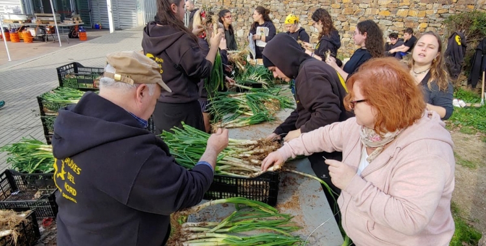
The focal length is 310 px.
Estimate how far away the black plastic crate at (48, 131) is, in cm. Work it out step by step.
Edge pixels: (53, 115), (48, 144)
Physical span ≈ 37.6 cm
Span in pixels = √((53 − 48)² + (144 − 115)²) = 29 px
Depth = focal length × physical span / span in pixels = 310 × 37.6 / 29 = 401.9 cm
